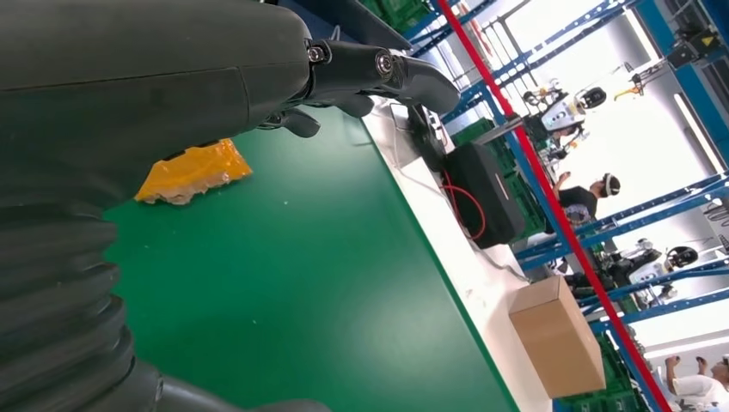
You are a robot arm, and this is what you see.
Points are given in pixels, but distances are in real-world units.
Next, the distance between the spot at pixel (133, 302) and the spot at pixel (283, 394). Roughly is fine.
=> 13 cm.
Depth reading at the spot at pixel (283, 394)? Roughly is fine.
=> 28 cm.
What's the z-distance of the spot at pixel (133, 302) from the camera? Roughly is fine.
=> 23 cm.
